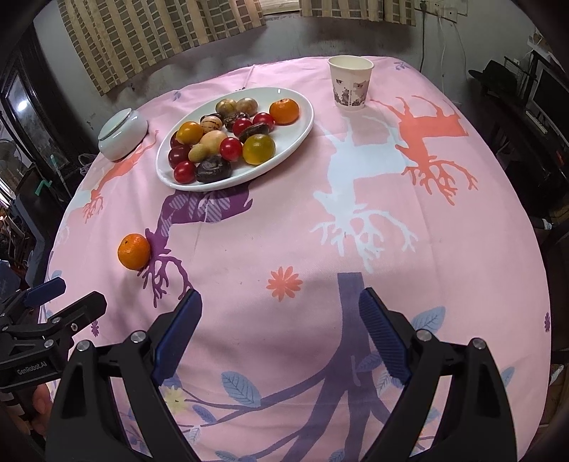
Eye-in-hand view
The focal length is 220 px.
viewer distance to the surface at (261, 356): 17.4cm
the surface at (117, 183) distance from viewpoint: 34.7cm
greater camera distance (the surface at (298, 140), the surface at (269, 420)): the surface at (298, 140)
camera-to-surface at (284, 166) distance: 27.2cm
